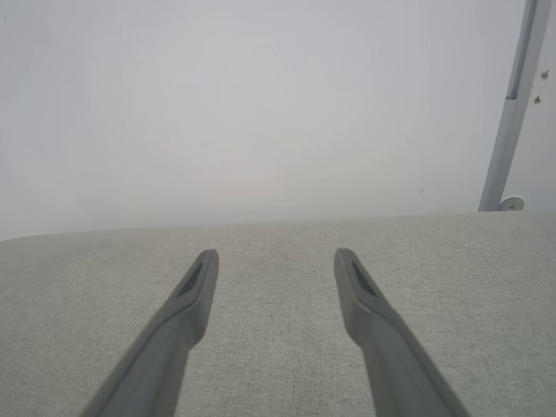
depth of the spot at pixel (70, 101)
Give it in millimetres. Reply in plain English. In camera coordinates, the spot at pixel (70, 101) has a depth of 493 mm.
How far does the camera sit from the spot at pixel (9, 248), in millimetres? Reply in plain English. The camera sees the spot at pixel (9, 248) at a depth of 478 mm.
The spot at pixel (7, 185) is further than the spot at pixel (40, 37) by how much, in millimetres? Reply in plain English. The spot at pixel (7, 185) is more remote from the camera than the spot at pixel (40, 37) by 157 mm.
How far is the spot at pixel (189, 163) from me, looking through this camera, in millimetres? Reply in plain English. The picture puts the spot at pixel (189, 163) at a depth of 530 mm.
Say whether the spot at pixel (131, 36) is located less than 800 mm from the camera that shot this. yes
Find the depth of the spot at pixel (109, 83). Give it in millimetres. Reply in plain English. Along the camera's viewing axis, the spot at pixel (109, 83) is 471 mm out.
